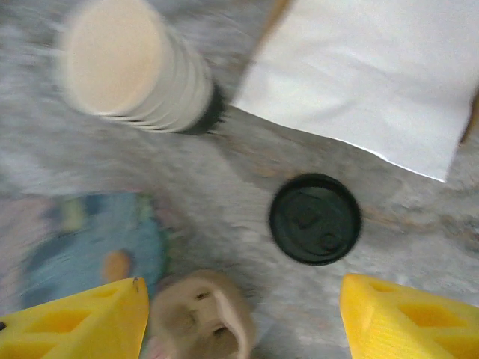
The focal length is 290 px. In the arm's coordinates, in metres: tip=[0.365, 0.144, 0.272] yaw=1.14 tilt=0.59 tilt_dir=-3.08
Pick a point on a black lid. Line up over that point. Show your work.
Black lid: pixel (315, 215)
Spot straight below the gripper: (304, 230)
Error right in the picture ≈ 0.011 m
Error up in the picture ≈ 0.015 m
Picture right, in the arm's axes = (cos(yaw), sin(yaw)) = (cos(1.14), sin(1.14)) = (0.418, 0.909)
Picture up, in the arm's axes = (-sin(yaw), cos(yaw)) = (-0.909, 0.418)
Move = error right · picture right + error up · picture up = 0.011 · (0.418, 0.909) + 0.015 · (-0.909, 0.418) = (-0.009, 0.016) m
New position = tip + move = (0.365, 0.144) + (-0.009, 0.016) = (0.356, 0.160) m
Distance to move = √((-0.009)² + 0.016²) = 0.018 m
Already lined up (within 0.02 m)? 0.018 < 0.02, so yes
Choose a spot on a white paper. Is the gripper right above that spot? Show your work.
White paper: pixel (375, 75)
Spot straight below the gripper: (304, 230)
Error right in the picture ≈ 0.071 m
Error up in the picture ≈ 0.146 m
Picture right, in the arm's axes = (cos(yaw), sin(yaw)) = (cos(1.14), sin(1.14)) = (0.418, 0.909)
Picture up, in the arm's axes = (-sin(yaw), cos(yaw)) = (-0.909, 0.418)
Move = error right · picture right + error up · picture up = 0.071 · (0.418, 0.909) + 0.146 · (-0.909, 0.418) = (-0.103, 0.126) m
New position = tip + move = (0.365, 0.144) + (-0.103, 0.126) = (0.262, 0.270) m
Distance to move = √((-0.103)² + 0.126²) = 0.163 m
Lined up (within 0.02 m)? 0.163 ≥ 0.02, so no
